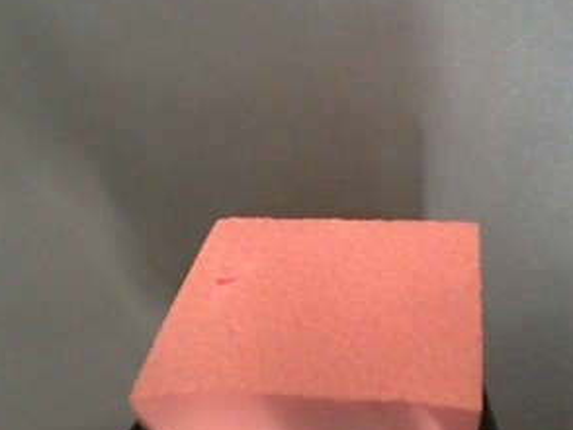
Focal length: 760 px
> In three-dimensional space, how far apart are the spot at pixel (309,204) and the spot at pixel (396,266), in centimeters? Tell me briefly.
Close to 5.2 cm.
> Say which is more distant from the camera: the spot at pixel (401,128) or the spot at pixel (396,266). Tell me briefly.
The more distant is the spot at pixel (401,128).
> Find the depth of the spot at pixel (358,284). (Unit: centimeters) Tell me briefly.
About 15.1 cm from the camera.
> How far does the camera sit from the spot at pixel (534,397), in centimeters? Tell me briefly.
Close to 21.8 cm.
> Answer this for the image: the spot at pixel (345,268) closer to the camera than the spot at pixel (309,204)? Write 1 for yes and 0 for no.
1
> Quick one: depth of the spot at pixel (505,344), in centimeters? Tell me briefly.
21.2 cm, roughly.
